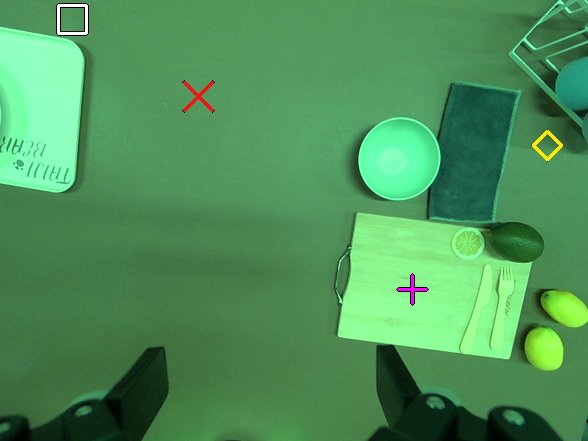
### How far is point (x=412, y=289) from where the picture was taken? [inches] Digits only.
25.4

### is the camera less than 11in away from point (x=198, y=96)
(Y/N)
N.

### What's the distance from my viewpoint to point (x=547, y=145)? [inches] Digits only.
24.2

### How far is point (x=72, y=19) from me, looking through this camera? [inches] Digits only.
23.7

